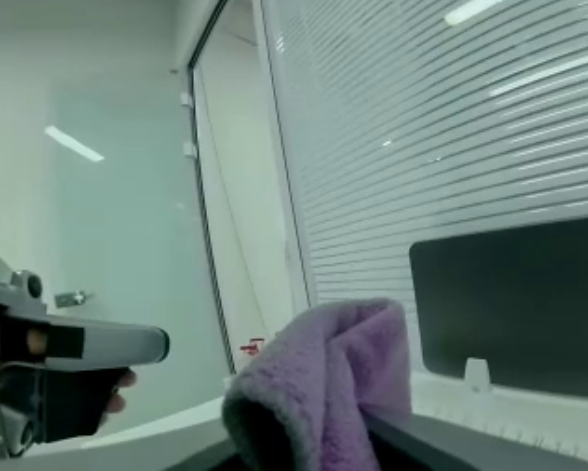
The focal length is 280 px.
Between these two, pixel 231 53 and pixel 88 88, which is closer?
pixel 88 88

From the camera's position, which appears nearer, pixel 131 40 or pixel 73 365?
pixel 73 365

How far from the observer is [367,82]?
22.40 inches

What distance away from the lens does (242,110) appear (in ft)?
6.456

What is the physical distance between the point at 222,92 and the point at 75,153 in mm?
1055

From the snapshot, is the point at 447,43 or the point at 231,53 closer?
the point at 447,43

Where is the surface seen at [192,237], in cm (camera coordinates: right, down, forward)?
(-60.4, 0.5, 164.1)

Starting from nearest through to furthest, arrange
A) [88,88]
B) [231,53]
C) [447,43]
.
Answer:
[447,43] < [88,88] < [231,53]

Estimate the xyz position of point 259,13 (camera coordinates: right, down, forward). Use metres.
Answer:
(-0.134, -0.807, 0.901)

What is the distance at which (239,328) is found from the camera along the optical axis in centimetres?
181.3

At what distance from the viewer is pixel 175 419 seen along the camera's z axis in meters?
0.453

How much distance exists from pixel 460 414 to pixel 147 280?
162.1 centimetres

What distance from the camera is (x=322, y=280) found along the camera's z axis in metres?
0.745

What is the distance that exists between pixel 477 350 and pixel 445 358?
2.47 inches

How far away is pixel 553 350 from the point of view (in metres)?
0.271

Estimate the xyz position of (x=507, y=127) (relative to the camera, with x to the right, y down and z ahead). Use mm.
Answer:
(315, -171, 349)

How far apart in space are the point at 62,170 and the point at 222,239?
42.49 inches

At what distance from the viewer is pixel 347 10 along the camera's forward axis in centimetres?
59.4

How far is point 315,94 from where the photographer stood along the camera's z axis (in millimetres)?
712

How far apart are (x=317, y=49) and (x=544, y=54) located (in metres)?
0.552

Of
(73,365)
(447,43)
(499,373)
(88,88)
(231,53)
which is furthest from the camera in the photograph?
(231,53)

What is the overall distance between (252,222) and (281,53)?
4.208ft

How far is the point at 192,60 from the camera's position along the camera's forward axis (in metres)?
1.693
